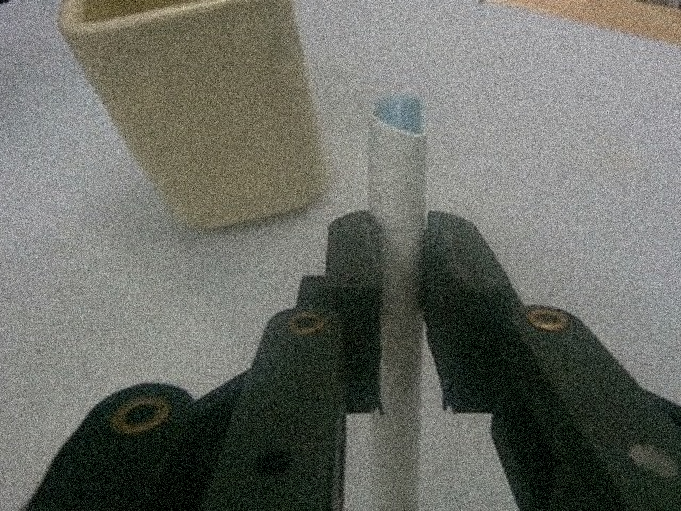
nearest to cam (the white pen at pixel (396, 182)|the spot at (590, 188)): white pen at pixel (396, 182)
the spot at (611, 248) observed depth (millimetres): 207
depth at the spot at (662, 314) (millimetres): 184
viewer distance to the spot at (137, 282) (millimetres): 226
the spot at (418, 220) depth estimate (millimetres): 100
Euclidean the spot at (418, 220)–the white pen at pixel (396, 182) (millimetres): 10
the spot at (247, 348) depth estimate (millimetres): 197
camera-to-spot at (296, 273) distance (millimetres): 218
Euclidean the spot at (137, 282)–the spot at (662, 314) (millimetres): 235
